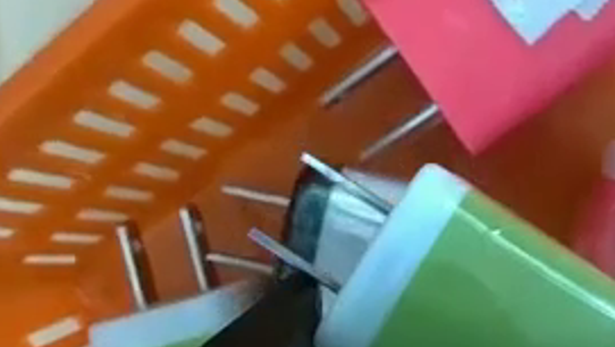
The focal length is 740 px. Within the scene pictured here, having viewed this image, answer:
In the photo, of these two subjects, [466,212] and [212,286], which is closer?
[466,212]

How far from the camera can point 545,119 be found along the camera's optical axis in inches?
5.36

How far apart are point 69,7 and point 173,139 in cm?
5.3

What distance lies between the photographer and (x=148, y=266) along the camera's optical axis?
155 millimetres

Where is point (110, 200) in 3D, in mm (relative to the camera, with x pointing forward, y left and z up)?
(141, 35, -5)

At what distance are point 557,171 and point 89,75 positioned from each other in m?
0.083

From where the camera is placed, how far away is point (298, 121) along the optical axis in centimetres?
15.0

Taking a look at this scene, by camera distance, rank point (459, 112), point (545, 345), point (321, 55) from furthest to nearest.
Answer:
1. point (321, 55)
2. point (459, 112)
3. point (545, 345)

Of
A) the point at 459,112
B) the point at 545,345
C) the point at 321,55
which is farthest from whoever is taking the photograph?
the point at 321,55

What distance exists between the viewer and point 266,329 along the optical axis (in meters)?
0.086

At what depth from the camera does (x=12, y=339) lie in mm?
140

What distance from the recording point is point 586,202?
134 millimetres

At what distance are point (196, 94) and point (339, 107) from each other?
0.032 meters

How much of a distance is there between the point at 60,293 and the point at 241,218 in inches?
1.48

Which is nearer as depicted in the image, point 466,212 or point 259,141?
point 466,212

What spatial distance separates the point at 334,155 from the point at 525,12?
0.053 meters

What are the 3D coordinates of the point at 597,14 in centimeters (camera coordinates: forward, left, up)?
(10.5, -4.3, 2.4)

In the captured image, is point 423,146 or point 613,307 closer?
point 613,307

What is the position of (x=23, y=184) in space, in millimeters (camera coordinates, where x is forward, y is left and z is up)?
(120, 43, -2)

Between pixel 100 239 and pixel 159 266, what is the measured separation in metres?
0.013

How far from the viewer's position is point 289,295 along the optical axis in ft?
0.313

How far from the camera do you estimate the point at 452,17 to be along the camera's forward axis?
0.110m

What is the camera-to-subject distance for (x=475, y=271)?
0.086 metres
